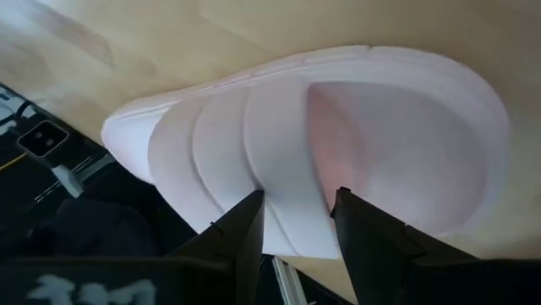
Q1. In the end effector's frame, what displacement reaches the outer pink slide at 373,119?
A1. To bring the fingertips to the outer pink slide at 373,119, the gripper must move 2.8 centimeters to the right, 3.1 centimeters up and 0.7 centimeters forward.

